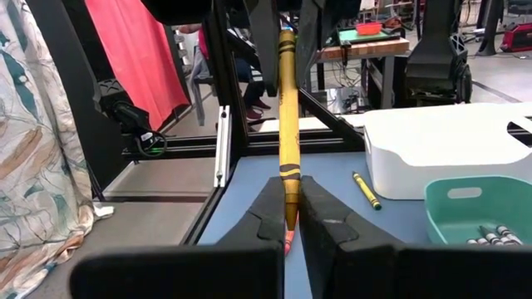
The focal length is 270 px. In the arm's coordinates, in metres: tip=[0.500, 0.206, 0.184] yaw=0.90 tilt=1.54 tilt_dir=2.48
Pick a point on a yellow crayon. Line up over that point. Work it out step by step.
Yellow crayon: pixel (374, 202)
Where the gripper would land: (290, 194)
Error right in the picture ≈ 0.109 m
Error up in the picture ≈ 0.208 m, after correcting for the viewing angle (in raw pixels, the point is below the landing spot)
Picture right, in the arm's axes = (cos(yaw), sin(yaw)) = (cos(0.90), sin(0.90)) = (0.622, 0.783)
Picture up, in the arm's axes = (-sin(yaw), cos(yaw)) = (-0.783, 0.622)
Move = error right × picture right + error up × picture up = 0.109 × (0.622, 0.783) + 0.208 × (-0.783, 0.622) = (-0.095, 0.215) m
Target = tip + move = (0.500, 0.206) + (-0.095, 0.215) = (0.405, 0.421) m
Length of the move = √((-0.095)² + 0.215²) = 0.235 m
Lined up before the move (within 0.02 m)? 0.235 ≥ 0.02, so no
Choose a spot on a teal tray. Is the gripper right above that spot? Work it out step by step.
Teal tray: pixel (470, 203)
Where the gripper would land: (290, 194)
Error right in the picture ≈ 0.195 m
Error up in the picture ≈ 0.156 m, after correcting for the viewing angle (in raw pixels, the point is below the landing spot)
Picture right, in the arm's axes = (cos(yaw), sin(yaw)) = (cos(0.90), sin(0.90)) = (0.622, 0.783)
Picture up, in the arm's axes = (-sin(yaw), cos(yaw)) = (-0.783, 0.622)
Move = error right × picture right + error up × picture up = 0.195 × (0.622, 0.783) + 0.156 × (-0.783, 0.622) = (-0.001, 0.250) m
Target = tip + move = (0.500, 0.206) + (-0.001, 0.250) = (0.499, 0.456) m
Length of the move = √((-0.001)² + 0.250²) = 0.250 m
Lined up (within 0.02 m)? 0.250 ≥ 0.02, so no
